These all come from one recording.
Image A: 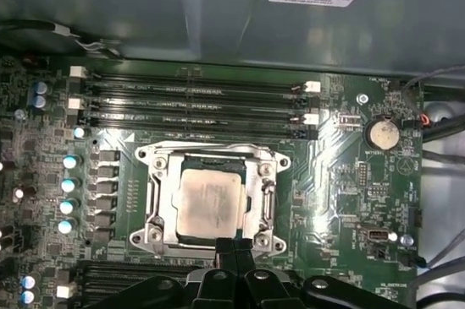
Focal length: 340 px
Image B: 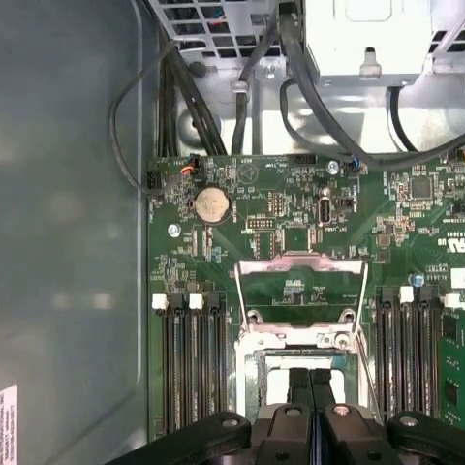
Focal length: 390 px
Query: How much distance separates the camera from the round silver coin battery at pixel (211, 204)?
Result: Roughly 9 inches from the viewpoint.
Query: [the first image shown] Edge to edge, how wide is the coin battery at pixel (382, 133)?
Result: Just about 1 inch.
